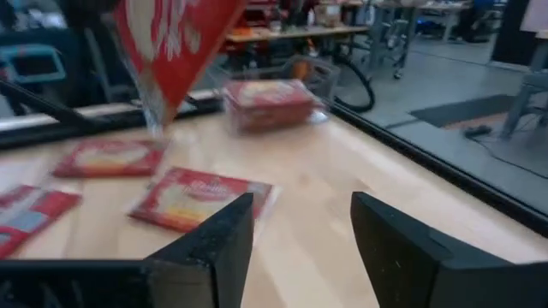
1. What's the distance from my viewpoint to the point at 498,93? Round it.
3.2m
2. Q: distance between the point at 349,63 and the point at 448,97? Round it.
1.2m
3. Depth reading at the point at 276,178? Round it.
0.4m
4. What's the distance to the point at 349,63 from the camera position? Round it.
3.3m
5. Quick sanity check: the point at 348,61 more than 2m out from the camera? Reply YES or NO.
YES
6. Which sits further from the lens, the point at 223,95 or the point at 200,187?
the point at 223,95
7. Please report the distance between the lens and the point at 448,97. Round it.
3.1m
